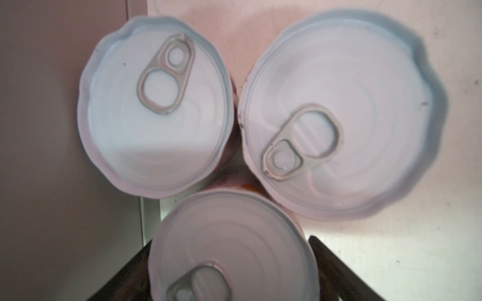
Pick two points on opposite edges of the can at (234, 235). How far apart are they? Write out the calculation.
Physical span ≈ 5.8 cm
Endpoints: (155, 235), (304, 235)
Span in the image = 304 − 155 = 149 px
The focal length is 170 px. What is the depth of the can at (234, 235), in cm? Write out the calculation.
Distance from the camera = focal length × physical span / span in the image = 170 × 5.8 / 149 = 6.6 cm
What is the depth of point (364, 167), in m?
0.07
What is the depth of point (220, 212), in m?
0.07
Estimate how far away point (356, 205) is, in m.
0.07
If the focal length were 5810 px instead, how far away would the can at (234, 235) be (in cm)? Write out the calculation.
Distance from the camera = focal length × physical span / span in the image = 5810 × 5.8 / 149 = 226.2 cm
